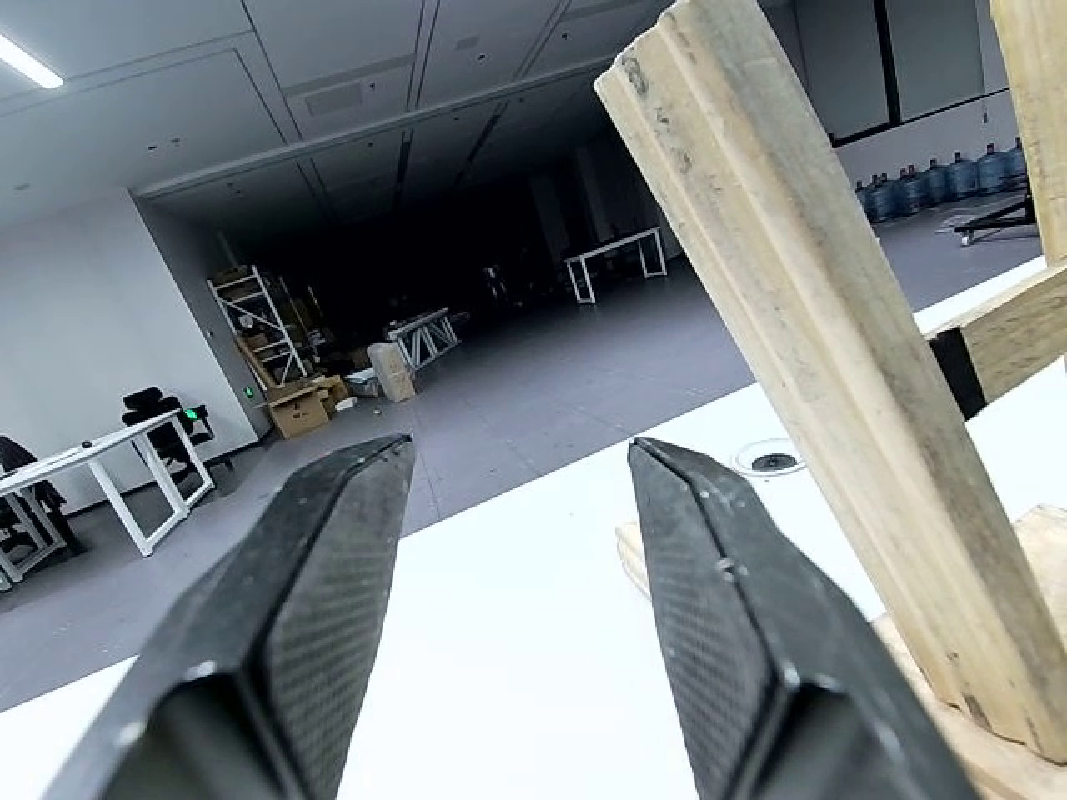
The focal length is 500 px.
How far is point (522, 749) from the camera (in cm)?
22.6
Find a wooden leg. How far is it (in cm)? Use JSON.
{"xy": [706, 100], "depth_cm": 11.3}
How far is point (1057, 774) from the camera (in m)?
0.134
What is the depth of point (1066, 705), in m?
0.133
